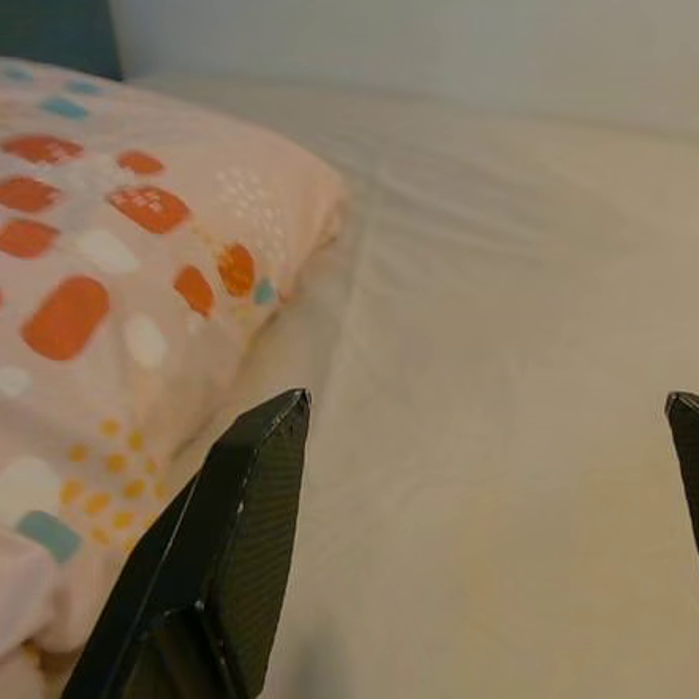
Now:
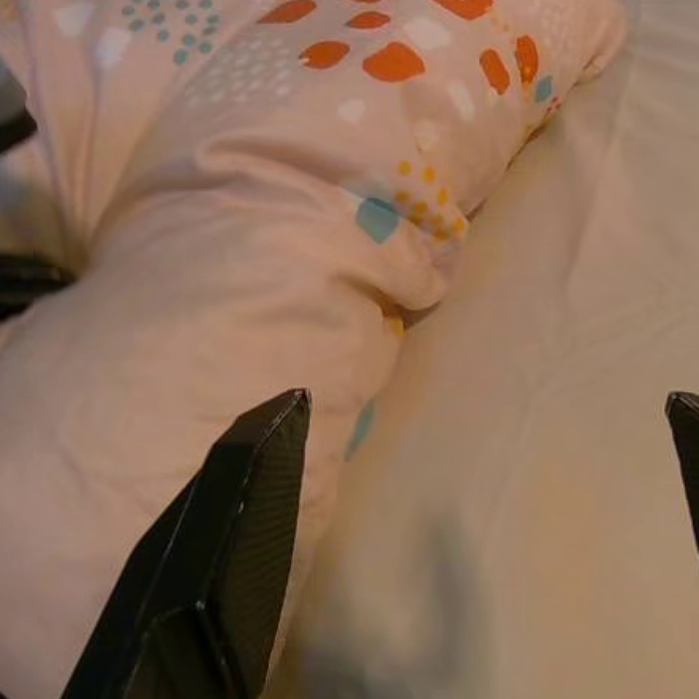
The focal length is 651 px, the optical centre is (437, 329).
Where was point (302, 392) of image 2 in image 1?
on the gripper
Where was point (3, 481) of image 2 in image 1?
out of view
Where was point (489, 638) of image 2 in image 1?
out of view
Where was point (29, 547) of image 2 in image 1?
out of view
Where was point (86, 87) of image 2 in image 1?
out of view
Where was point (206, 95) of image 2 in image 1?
out of view
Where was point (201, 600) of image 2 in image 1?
on the gripper
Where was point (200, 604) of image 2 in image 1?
on the gripper
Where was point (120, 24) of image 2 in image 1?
out of view
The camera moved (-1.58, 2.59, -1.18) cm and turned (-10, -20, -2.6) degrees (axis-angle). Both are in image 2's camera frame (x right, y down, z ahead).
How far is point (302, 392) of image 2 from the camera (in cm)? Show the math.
In image 1: it moves with the camera, so can't triangulate
Depth ≈ 11.3 cm
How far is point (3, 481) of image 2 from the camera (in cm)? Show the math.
In image 1: out of view, so can't triangulate
Depth ≈ 19.0 cm
